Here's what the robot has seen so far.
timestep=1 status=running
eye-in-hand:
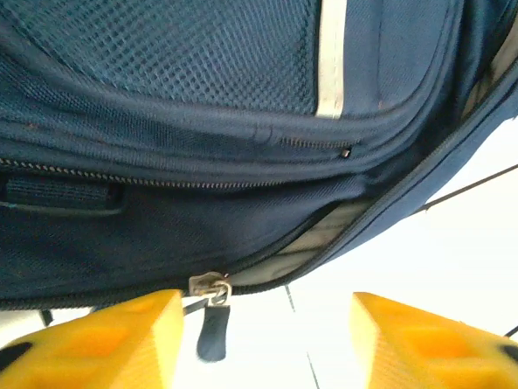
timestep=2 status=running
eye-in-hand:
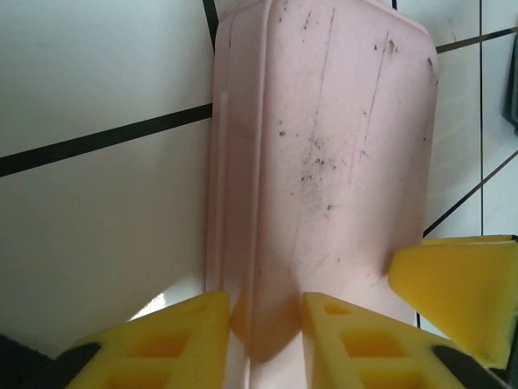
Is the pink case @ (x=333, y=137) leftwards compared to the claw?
nope
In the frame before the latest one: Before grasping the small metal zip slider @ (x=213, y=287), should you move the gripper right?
nope
